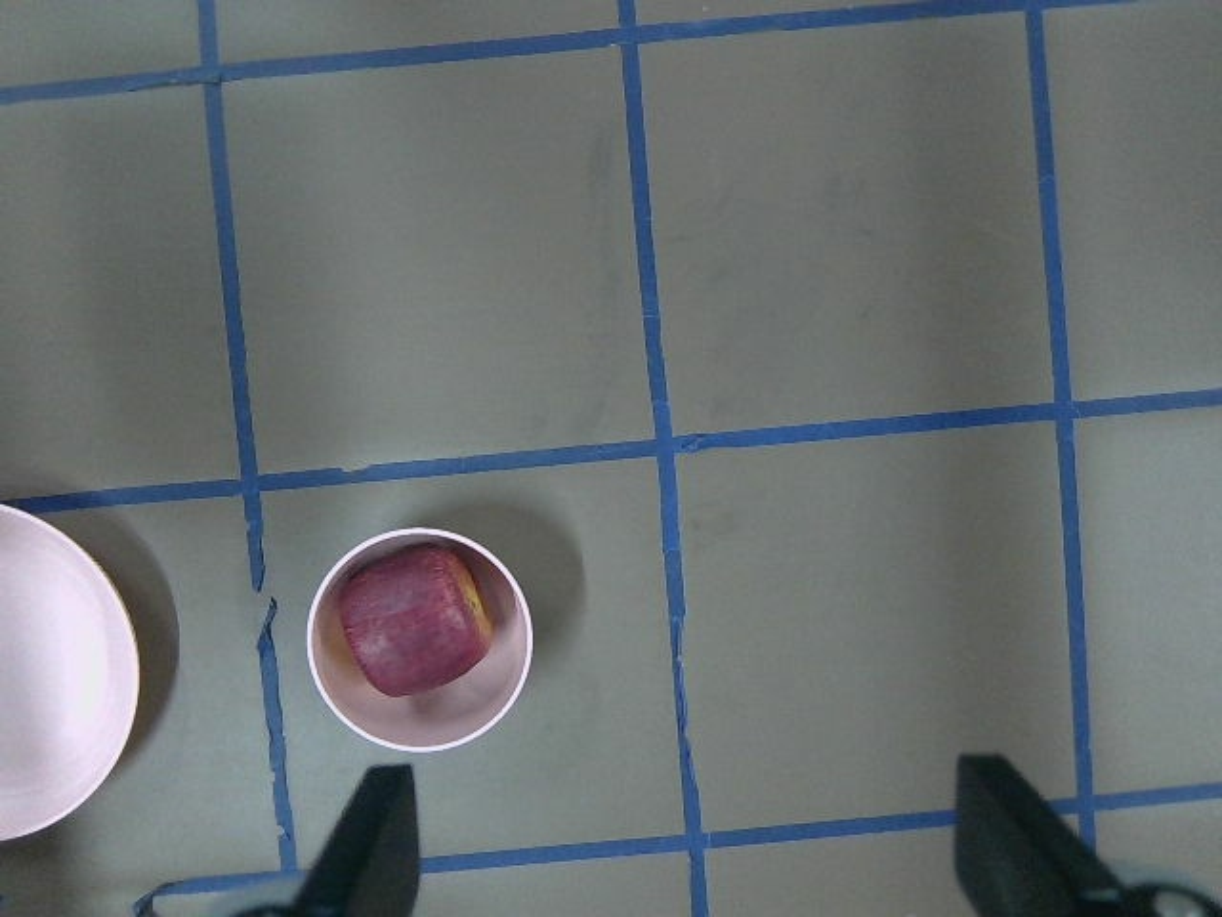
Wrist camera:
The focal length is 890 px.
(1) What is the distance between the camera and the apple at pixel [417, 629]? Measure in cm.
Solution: about 47.0 centimeters
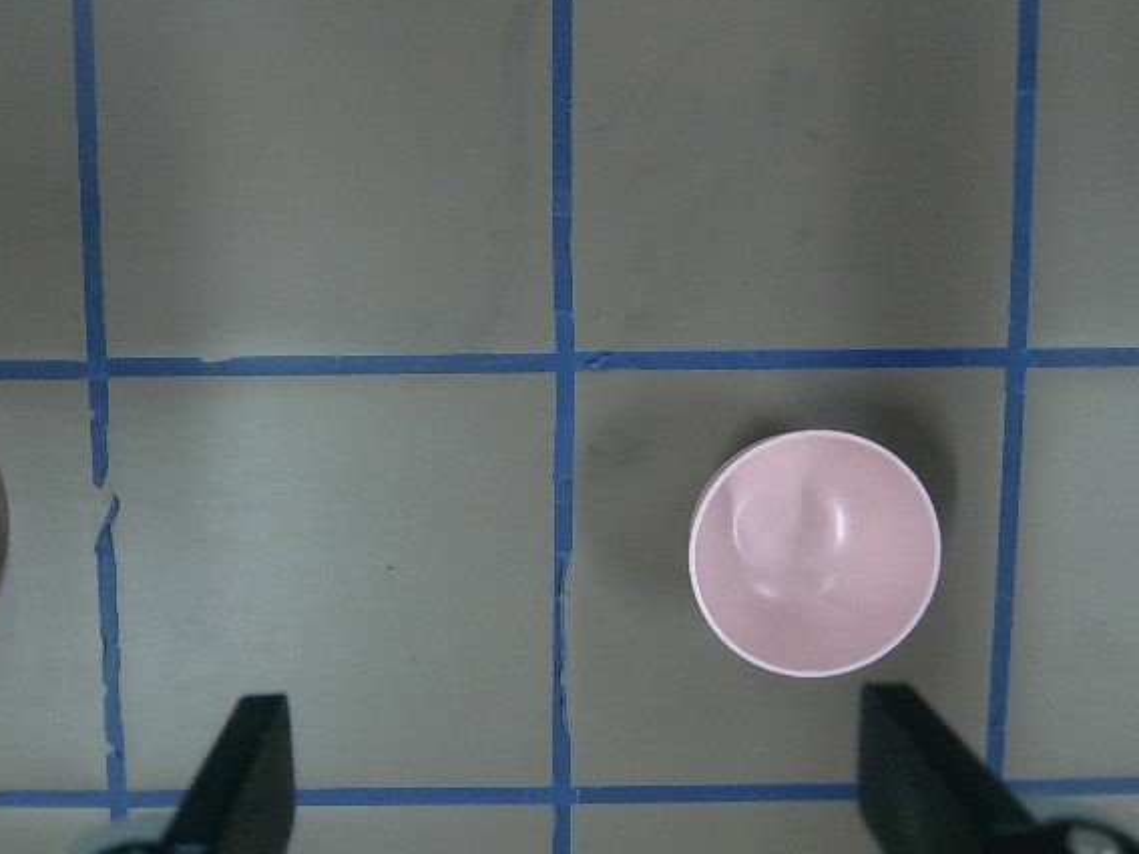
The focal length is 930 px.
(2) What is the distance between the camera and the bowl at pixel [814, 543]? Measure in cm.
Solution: about 48.9 centimeters
